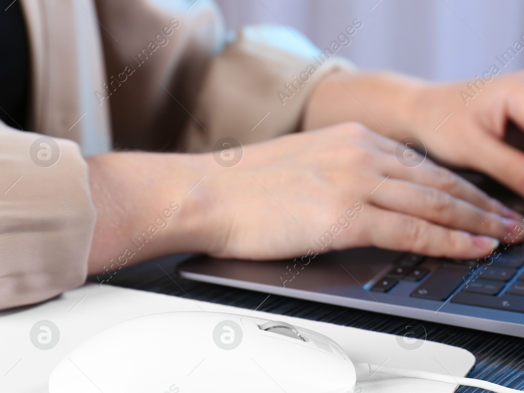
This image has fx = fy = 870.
deeper object, the keyboard key @ (497, 301) vs the white computer mouse @ (198, 373) = keyboard key
